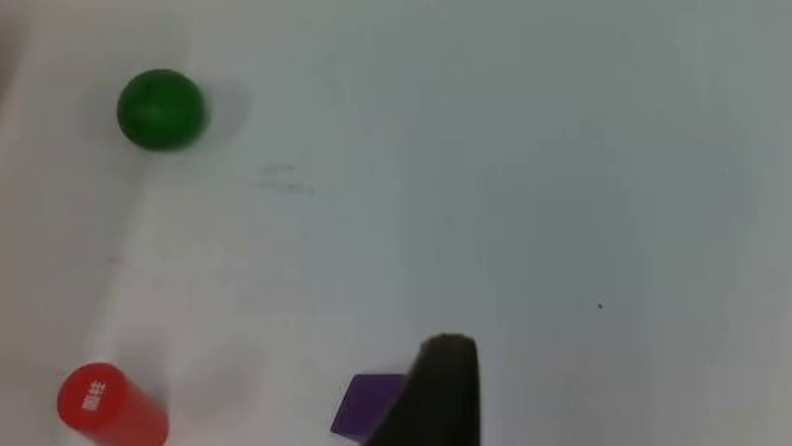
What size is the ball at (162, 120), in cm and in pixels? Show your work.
Physical size: about 4.4 cm
Edge pixels: (162, 69), (162, 152)
Apparent size = 152 - 69 = 83 px
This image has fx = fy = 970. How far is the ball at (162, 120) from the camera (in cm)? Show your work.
Distance from the camera = focal length * physical size / apparent size = 970 * 4.4 / 83 = 51.4 cm
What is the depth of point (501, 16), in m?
0.601
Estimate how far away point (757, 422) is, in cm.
46.7
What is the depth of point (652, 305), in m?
0.498
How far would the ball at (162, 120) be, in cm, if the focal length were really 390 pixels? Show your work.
Distance from the camera = focal length * physical size / apparent size = 390 * 4.4 / 83 = 20.7 cm
